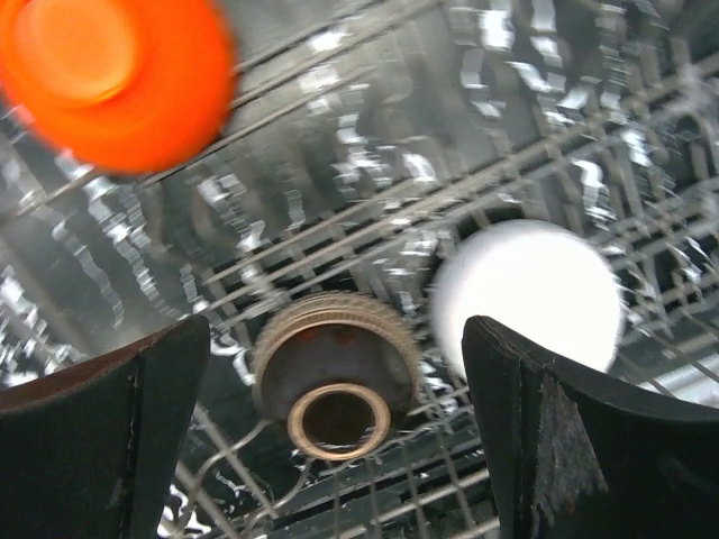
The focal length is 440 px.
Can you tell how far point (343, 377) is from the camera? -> It's about 23.8 centimeters away.
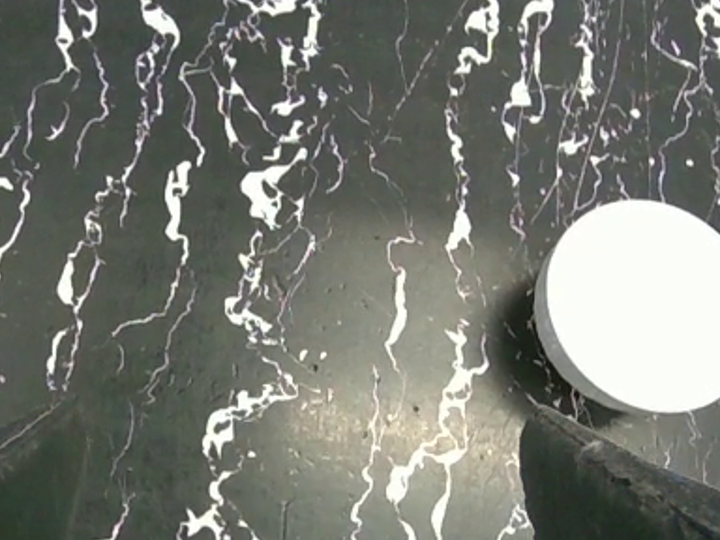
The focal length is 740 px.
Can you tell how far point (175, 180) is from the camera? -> It's about 45.2 centimeters away.
